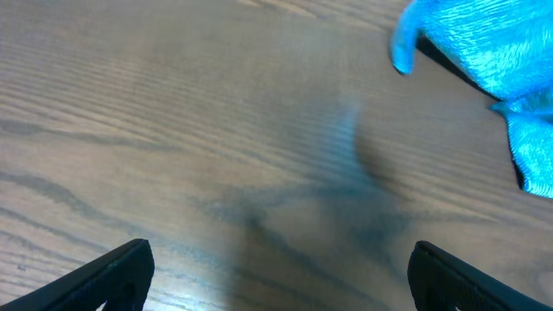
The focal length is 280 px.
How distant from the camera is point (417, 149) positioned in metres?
0.232

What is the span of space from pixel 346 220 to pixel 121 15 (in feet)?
0.958

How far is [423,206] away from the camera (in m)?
0.211

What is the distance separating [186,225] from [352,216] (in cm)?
12.0

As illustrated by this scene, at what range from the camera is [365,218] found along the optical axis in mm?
206

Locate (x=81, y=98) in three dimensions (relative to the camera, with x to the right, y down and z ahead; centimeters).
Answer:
(-16.9, -5.0, 23.8)

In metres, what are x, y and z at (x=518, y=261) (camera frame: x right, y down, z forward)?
(0.171, 0.075, 0.198)

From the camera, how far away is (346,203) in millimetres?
210

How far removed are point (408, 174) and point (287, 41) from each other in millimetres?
168

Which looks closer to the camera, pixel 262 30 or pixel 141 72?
pixel 141 72

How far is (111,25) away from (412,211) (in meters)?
0.323

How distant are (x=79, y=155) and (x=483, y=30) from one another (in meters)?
0.347

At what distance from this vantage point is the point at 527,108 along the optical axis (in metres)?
0.248

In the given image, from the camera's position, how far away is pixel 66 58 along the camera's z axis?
10.05 inches

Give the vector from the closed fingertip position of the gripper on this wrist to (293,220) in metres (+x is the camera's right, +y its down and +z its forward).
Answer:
(0.011, 0.013, 0.108)

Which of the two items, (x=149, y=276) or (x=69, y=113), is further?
(x=69, y=113)

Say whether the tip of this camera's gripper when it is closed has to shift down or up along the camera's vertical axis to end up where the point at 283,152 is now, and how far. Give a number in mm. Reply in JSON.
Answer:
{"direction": "up", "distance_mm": 36}

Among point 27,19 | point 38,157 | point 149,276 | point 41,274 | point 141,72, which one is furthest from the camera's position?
point 27,19

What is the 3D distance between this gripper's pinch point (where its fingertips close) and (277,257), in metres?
0.103

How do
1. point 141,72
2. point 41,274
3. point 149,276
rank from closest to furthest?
1. point 149,276
2. point 41,274
3. point 141,72

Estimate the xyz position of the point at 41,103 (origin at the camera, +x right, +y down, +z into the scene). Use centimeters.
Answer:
(-20.1, -4.4, 23.4)

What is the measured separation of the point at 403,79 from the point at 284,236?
18.3cm

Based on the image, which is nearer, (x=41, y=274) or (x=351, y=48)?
(x=41, y=274)

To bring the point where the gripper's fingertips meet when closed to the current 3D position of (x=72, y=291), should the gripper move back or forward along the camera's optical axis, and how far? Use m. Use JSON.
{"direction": "back", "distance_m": 0.034}

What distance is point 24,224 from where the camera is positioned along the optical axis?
0.194 metres

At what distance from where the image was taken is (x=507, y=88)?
25.0 cm

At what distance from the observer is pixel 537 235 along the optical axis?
20.6 centimetres
